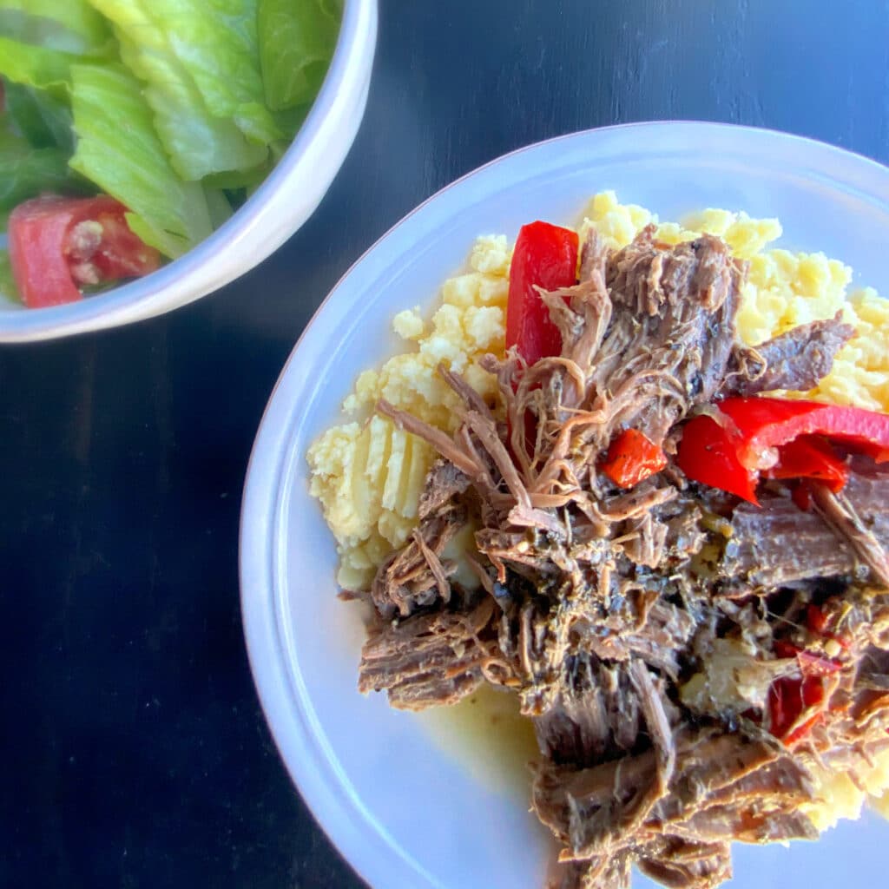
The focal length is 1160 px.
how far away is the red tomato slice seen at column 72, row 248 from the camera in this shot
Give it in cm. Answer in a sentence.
The red tomato slice seen at column 72, row 248 sits 32.5 centimetres from the camera.
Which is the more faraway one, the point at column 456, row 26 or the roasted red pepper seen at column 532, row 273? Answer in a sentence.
From the camera's viewpoint, the farther of the point at column 456, row 26 and the roasted red pepper seen at column 532, row 273 is the point at column 456, row 26.
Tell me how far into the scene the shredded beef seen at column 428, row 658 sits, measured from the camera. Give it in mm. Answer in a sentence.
The depth of the shredded beef seen at column 428, row 658 is 359 millimetres.
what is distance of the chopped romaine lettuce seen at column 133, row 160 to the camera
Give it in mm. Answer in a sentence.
The distance between the lens and the chopped romaine lettuce seen at column 133, row 160 is 320 millimetres.
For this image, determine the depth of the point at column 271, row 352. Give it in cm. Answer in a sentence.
The depth of the point at column 271, row 352 is 42.4 centimetres.
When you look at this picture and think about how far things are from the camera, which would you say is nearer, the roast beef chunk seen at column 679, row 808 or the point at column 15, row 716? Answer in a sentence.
Out of the roast beef chunk seen at column 679, row 808 and the point at column 15, row 716, closest to the camera is the roast beef chunk seen at column 679, row 808.
